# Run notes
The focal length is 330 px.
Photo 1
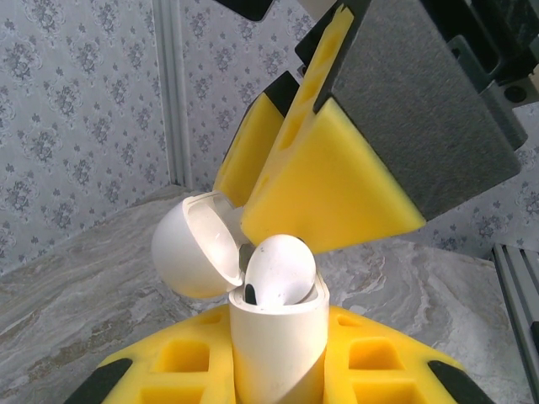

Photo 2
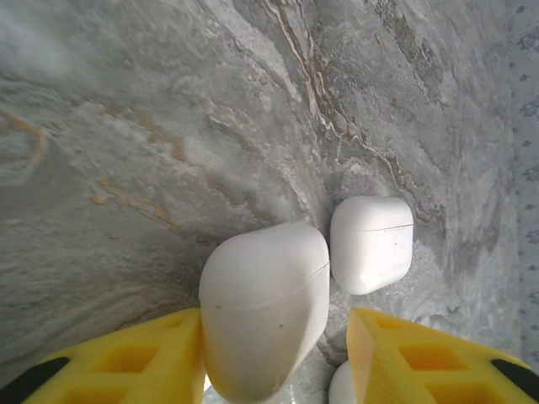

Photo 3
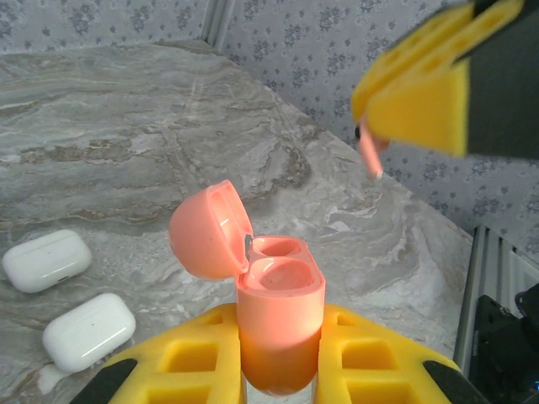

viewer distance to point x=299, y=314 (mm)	69
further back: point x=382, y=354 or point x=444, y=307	point x=444, y=307
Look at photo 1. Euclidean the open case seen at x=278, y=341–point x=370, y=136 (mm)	44
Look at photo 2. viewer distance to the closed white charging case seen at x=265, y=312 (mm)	79
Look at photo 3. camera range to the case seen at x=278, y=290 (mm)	71
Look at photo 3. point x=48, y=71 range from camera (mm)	465
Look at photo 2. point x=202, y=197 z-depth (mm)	103
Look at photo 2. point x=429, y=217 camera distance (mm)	251
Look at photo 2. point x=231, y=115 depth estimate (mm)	112
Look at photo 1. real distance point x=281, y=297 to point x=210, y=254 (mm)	22
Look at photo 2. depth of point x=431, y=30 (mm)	261
